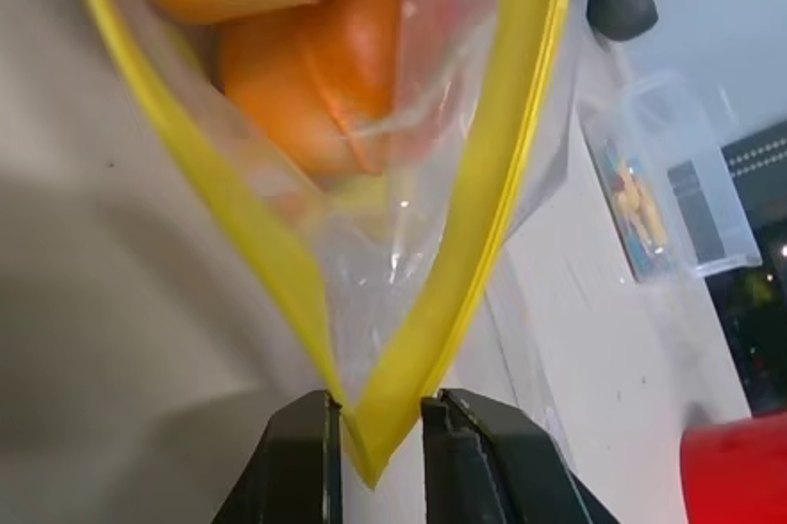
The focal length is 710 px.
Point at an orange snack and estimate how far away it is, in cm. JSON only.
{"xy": [307, 70], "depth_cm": 11.5}
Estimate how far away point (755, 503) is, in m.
0.29
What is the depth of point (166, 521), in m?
0.09
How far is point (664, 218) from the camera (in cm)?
36.7
